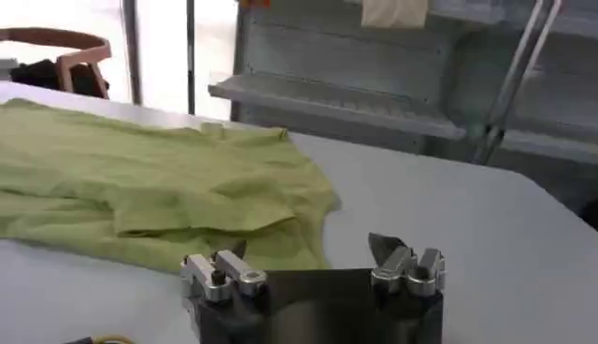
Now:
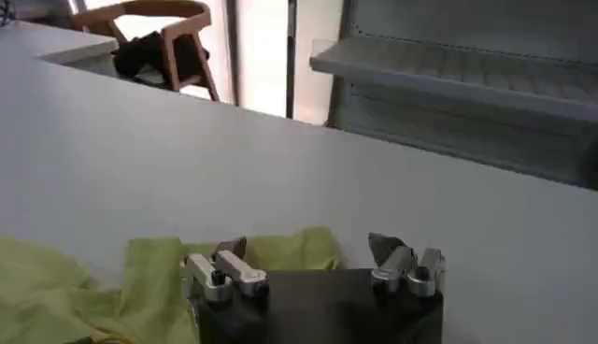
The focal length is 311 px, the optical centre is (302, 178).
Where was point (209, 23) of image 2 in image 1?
[109, 56]
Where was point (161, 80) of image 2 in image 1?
hidden
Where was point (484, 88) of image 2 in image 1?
[339, 108]
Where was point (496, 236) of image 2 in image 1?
[310, 161]
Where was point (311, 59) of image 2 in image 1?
[210, 86]
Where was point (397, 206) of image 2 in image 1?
[257, 151]
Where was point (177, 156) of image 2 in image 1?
[105, 130]
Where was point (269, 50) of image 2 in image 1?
[171, 83]
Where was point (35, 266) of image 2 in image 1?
[15, 175]
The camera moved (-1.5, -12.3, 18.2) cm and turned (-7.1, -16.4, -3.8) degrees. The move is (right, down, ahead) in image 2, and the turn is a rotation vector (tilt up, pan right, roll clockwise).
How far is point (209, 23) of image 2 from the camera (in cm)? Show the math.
In image 1: (109, 56)
Lens distortion: small
Without the rotation = (109, 56) rotated by (7.1, 16.4, 3.8) degrees = (218, 18)
Parallax in x = 218 - 209 = 9 px, too small to triangulate
Estimated depth ~ 146.5 cm
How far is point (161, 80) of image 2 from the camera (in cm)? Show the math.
In image 1: hidden, so can't triangulate
Estimated depth ~ 137.9 cm
